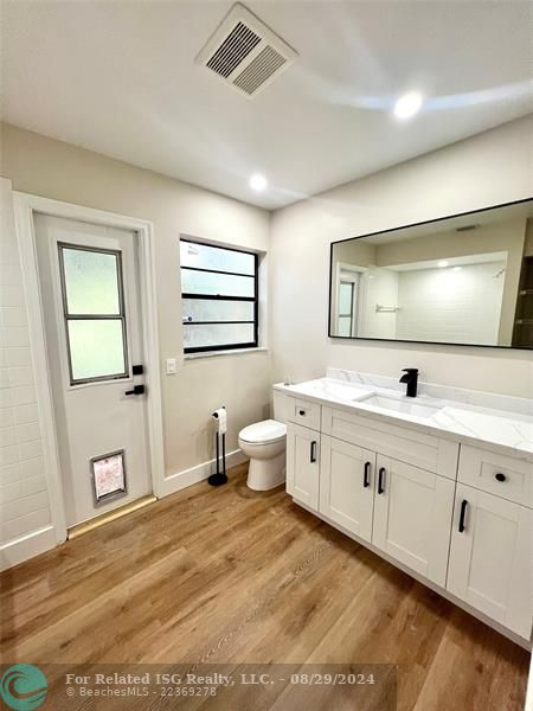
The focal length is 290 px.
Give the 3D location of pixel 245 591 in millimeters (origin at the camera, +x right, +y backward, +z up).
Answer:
(-113, -1565, -1287)

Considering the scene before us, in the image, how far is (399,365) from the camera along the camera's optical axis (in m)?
2.10

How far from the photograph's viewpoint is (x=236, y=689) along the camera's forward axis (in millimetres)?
1163

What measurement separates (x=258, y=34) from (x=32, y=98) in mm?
1140

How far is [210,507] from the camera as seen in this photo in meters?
2.24

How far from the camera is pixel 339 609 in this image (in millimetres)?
1471

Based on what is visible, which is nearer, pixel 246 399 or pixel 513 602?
pixel 513 602

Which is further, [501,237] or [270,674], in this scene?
[501,237]

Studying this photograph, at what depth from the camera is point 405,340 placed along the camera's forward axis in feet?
6.66

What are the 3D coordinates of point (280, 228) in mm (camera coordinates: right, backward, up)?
(133, -2814, 1246)

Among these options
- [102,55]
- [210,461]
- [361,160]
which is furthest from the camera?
[210,461]

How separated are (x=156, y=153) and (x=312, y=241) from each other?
52.8 inches

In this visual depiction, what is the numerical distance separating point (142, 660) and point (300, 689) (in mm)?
683

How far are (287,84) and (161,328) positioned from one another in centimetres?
165

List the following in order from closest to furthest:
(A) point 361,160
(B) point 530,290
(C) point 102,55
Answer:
1. (C) point 102,55
2. (B) point 530,290
3. (A) point 361,160

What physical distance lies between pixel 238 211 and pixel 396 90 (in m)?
1.55

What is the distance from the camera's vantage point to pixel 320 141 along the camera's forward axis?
174 centimetres

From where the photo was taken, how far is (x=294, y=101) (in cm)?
141

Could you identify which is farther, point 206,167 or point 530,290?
point 206,167

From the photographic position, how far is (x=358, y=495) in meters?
1.78

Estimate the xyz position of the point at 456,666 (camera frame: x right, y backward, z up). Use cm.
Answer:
(81, -123, -133)

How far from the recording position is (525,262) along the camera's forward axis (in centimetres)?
156

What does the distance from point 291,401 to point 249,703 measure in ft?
4.77
